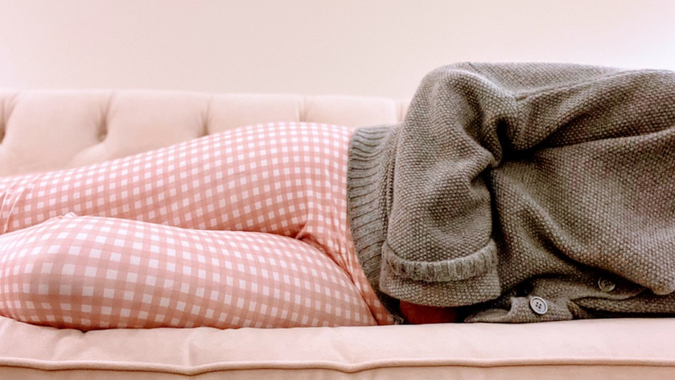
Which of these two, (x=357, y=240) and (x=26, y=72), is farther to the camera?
(x=26, y=72)

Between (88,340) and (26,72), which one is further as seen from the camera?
(26,72)

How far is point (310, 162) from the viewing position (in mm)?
780

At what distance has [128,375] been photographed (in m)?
0.49

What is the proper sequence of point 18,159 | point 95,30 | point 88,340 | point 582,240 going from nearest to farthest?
point 88,340 < point 582,240 < point 18,159 < point 95,30

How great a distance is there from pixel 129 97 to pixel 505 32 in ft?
3.06

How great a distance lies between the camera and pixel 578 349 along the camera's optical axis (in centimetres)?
52

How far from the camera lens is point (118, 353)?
511mm

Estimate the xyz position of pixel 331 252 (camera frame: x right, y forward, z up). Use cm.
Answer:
(-1, 75, -10)

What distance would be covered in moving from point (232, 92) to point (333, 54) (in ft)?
0.92

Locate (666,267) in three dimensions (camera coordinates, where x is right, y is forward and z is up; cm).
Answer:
(42, 62, -10)

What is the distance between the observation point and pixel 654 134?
2.13 ft

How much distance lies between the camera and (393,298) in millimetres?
723

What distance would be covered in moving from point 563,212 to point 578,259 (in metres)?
0.07

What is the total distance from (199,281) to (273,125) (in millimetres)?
327

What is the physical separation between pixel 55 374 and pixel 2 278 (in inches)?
5.8

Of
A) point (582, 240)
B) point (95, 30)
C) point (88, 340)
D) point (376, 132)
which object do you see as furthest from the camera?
point (95, 30)

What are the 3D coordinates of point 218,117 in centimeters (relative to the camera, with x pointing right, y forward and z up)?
(-26, 106, 15)

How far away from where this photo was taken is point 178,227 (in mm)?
727

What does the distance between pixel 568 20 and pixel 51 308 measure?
4.23 ft

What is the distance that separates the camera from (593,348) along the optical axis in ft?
1.73

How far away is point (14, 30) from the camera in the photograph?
1.28 metres

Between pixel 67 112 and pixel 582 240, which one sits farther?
pixel 67 112
